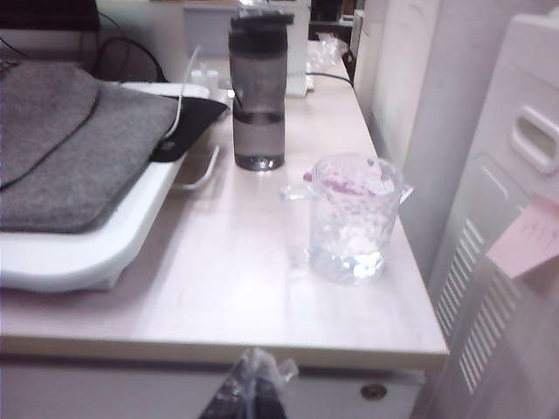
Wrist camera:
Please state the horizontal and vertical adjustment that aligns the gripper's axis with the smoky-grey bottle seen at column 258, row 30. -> To line the gripper up with the smoky-grey bottle seen at column 258, row 30 in its own frame, it should move 2.6 cm to the left and 4.0 cm up.
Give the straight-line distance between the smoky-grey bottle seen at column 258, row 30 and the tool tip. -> Around 42.1 cm to the smoky-grey bottle seen at column 258, row 30.
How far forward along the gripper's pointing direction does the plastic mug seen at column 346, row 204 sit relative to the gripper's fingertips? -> Something like 20.8 cm.
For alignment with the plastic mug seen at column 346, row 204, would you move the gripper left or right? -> I'm going with right.
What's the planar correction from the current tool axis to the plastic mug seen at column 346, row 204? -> In the tool frame, pointing the fingers straight at the plastic mug seen at column 346, row 204 calls for a shift of 5.3 cm to the right and 6.6 cm down.
